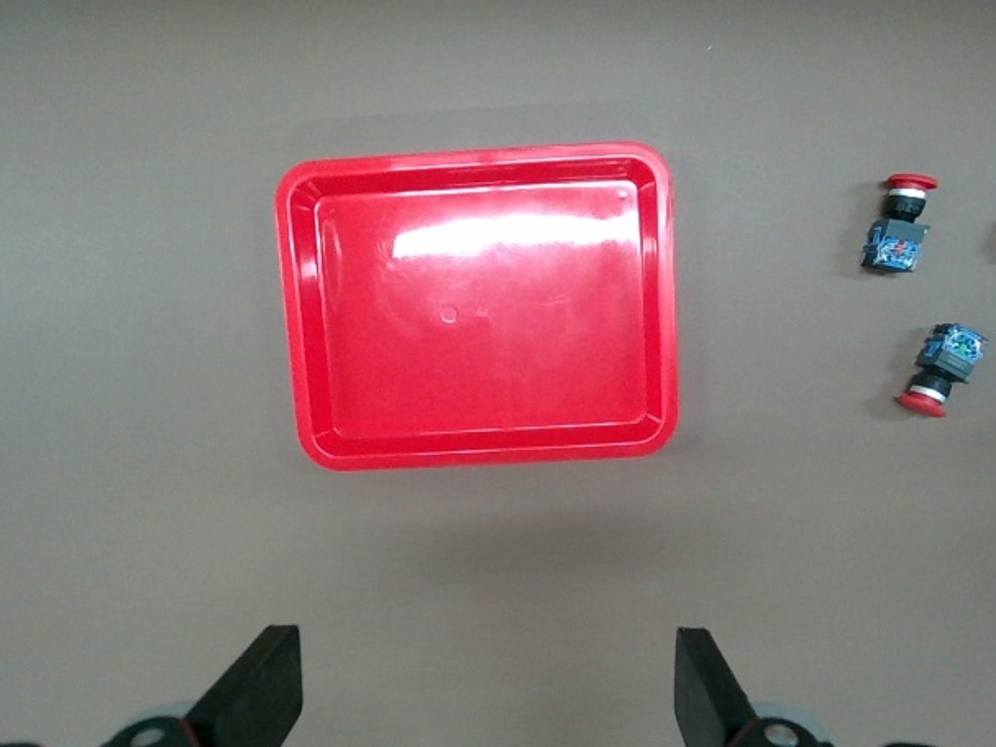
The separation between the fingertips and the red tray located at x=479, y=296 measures 43.2 centimeters.
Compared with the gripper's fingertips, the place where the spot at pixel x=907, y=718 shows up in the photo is lower.
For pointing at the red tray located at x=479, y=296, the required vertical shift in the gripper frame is up.
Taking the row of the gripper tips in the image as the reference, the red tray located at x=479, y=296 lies above it.
